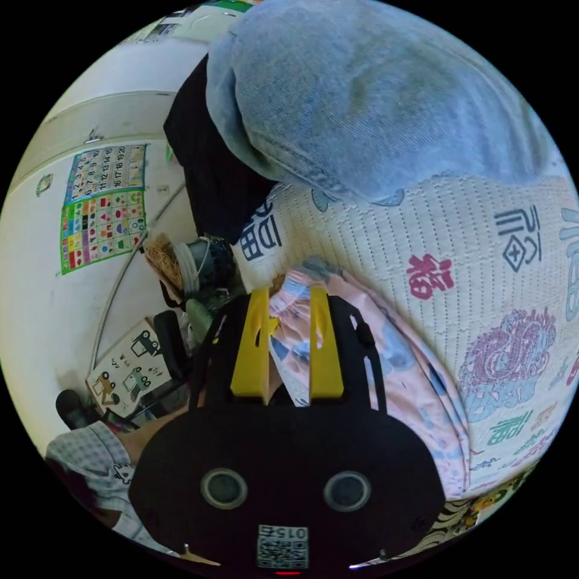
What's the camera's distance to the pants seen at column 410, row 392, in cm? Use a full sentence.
The image puts the pants seen at column 410, row 392 at a depth of 15.3 centimeters.
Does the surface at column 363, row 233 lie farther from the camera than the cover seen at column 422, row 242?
yep
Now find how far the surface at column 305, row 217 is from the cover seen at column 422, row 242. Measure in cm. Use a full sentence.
The real-world distance between the cover seen at column 422, row 242 and the surface at column 305, row 217 is approximately 12.2 centimeters.
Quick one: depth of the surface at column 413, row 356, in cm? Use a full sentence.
In this image, the depth of the surface at column 413, row 356 is roughly 14.4 centimeters.
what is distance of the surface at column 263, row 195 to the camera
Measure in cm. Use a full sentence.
Relative to the camera, the surface at column 263, row 195 sits at a depth of 19.2 centimeters.
